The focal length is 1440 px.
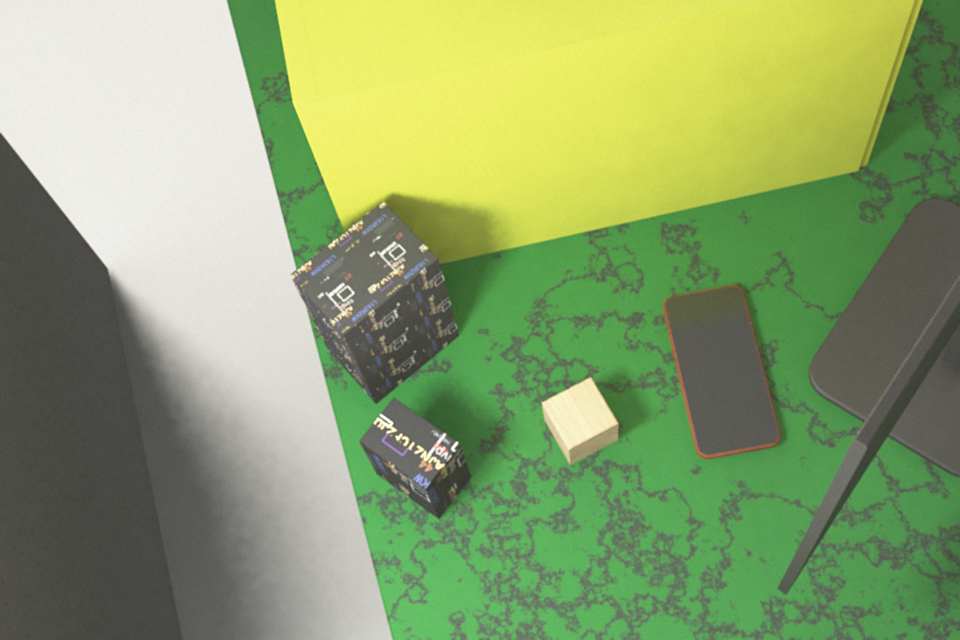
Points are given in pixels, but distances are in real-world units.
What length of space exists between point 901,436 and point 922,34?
40.4 centimetres

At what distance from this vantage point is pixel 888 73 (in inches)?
45.48

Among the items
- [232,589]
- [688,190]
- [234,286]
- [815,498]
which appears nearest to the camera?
[815,498]

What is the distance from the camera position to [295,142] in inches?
53.94

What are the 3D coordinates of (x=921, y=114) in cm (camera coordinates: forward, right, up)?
(132.4, 40.7, 18.9)

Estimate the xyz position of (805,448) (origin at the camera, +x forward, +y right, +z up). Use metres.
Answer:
(1.214, 0.275, -0.109)

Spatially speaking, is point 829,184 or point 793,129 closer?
point 793,129

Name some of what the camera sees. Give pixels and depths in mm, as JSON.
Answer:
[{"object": "phone", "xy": [721, 372], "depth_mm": 1238}, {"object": "cube", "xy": [580, 420], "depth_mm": 1192}]

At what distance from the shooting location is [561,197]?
1237 mm

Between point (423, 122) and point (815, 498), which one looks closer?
point (423, 122)

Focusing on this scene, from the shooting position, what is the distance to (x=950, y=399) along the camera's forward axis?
1.209 metres

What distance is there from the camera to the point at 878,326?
1239 mm

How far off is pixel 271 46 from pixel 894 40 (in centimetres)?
60.9

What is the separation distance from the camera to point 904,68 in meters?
1.344

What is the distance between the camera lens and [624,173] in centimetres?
122.0

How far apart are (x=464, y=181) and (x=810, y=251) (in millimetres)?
329

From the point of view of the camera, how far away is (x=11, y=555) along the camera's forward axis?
4.335 ft

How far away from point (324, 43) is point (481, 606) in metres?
0.475
